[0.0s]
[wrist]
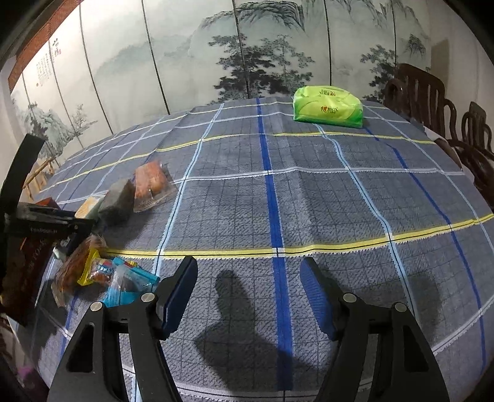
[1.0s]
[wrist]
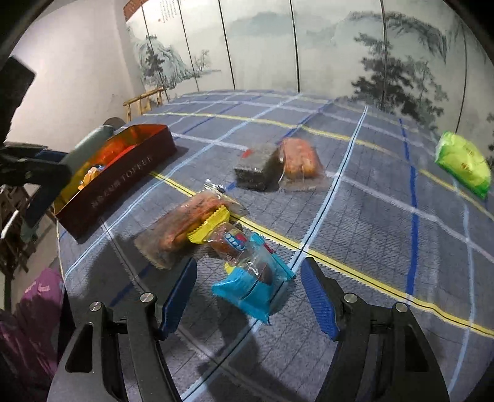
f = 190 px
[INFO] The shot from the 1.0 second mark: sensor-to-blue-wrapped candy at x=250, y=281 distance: 0.114 meters
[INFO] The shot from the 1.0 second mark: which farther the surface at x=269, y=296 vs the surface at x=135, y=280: the surface at x=135, y=280
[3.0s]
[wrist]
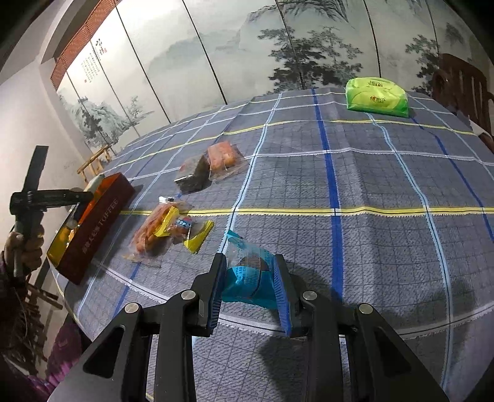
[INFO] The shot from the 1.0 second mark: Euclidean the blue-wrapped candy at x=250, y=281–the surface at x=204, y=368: 0.073 meters
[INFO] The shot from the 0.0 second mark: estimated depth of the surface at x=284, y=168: 0.224 meters
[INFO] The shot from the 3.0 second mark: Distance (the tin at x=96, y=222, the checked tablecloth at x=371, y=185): 0.413 meters
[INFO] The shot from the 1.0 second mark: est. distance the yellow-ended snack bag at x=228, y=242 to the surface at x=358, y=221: 0.123 meters
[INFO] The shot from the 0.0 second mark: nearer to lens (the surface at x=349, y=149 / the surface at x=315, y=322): the surface at x=315, y=322
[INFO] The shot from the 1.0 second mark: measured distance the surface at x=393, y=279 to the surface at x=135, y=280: 0.229 meters
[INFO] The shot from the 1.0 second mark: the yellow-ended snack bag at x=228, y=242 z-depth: 0.141 meters
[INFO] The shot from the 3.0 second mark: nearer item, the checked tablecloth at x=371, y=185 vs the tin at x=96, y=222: the checked tablecloth
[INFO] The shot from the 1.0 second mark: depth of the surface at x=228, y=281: 0.115 meters
